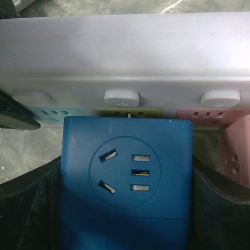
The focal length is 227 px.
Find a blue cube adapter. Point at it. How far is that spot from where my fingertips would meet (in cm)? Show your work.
Where the fingertips would meet: at (129, 152), depth ≈ 14.9 cm
Blue cube adapter: at (124, 172), depth ≈ 9.8 cm
Ahead = object depth - fingertip depth = 9.8 - 14.9 = -5.1 cm
Right of the fingertips ≈ 0.0 cm
Down from the fingertips ≈ 0.2 cm
Distance = sqrt(ahead^2 + right^2 + down^2) = sqrt((-5.1)^2 + 0.0^2 + 0.2^2) = 5.1 cm
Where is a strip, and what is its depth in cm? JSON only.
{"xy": [148, 57], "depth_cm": 8.2}
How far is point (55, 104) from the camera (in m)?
0.107
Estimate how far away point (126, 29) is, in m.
0.085
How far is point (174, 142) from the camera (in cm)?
9.9
